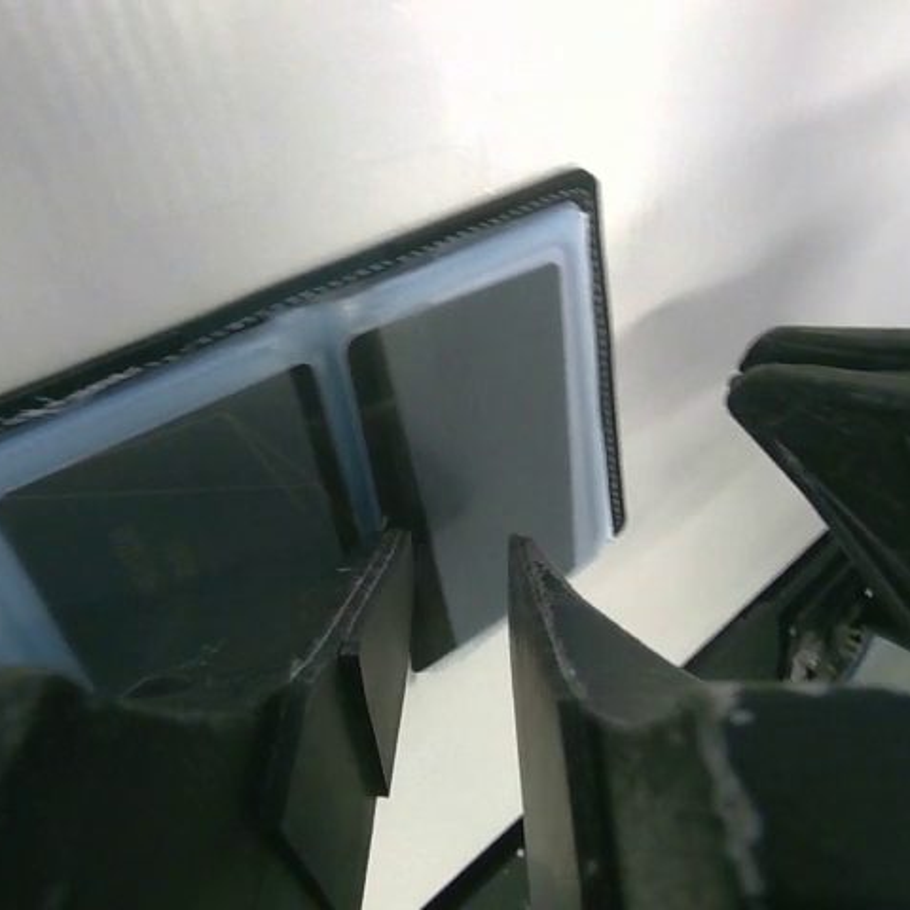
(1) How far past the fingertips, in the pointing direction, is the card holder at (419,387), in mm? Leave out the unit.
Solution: 22
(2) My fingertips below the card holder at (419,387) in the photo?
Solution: yes
